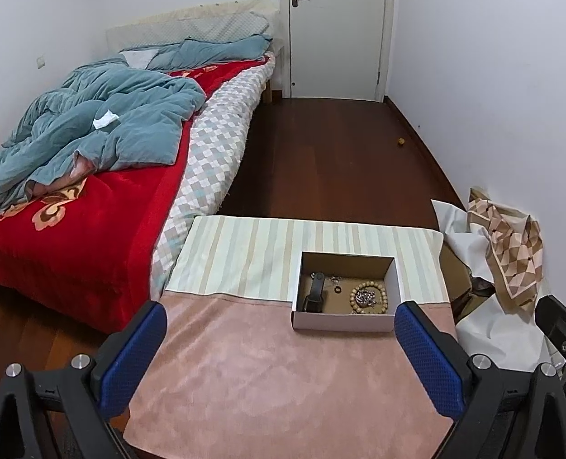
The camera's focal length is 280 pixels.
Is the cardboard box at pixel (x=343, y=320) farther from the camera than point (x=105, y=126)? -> no
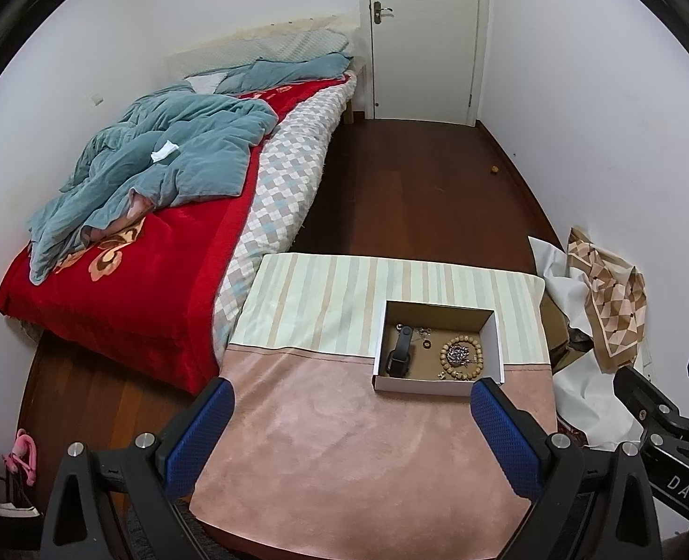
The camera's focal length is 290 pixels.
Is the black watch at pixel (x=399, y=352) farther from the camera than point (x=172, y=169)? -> no
